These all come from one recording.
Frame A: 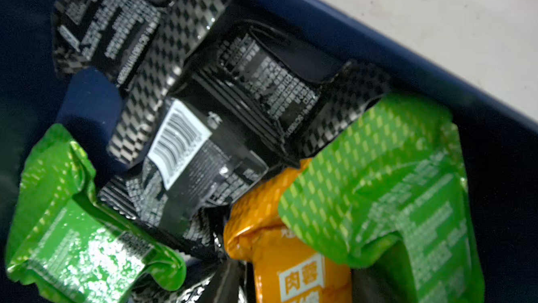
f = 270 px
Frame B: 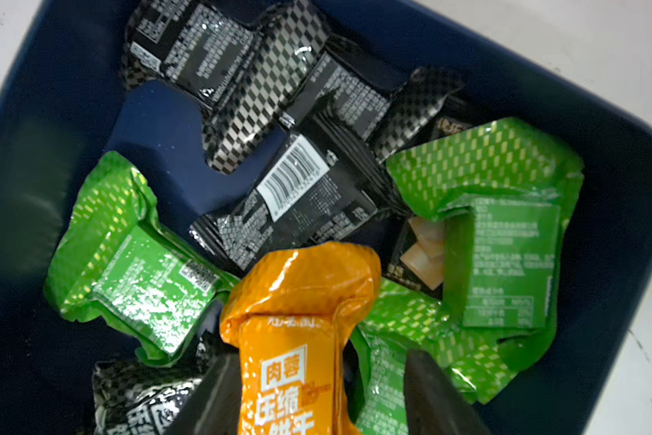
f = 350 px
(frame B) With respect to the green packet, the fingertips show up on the right side of the frame.
